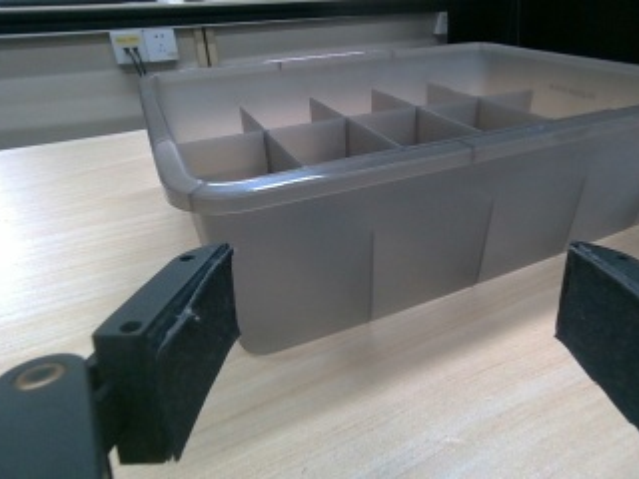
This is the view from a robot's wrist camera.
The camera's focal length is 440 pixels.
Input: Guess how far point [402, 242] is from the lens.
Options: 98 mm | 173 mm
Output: 173 mm
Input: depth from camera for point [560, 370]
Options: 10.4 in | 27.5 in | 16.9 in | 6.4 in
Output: 6.4 in
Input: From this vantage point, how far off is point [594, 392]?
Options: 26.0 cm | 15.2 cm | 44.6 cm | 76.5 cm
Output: 15.2 cm
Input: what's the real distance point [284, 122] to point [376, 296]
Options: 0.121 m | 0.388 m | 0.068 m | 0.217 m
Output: 0.217 m
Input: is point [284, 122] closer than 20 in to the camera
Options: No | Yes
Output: Yes
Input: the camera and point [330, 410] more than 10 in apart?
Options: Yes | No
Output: No
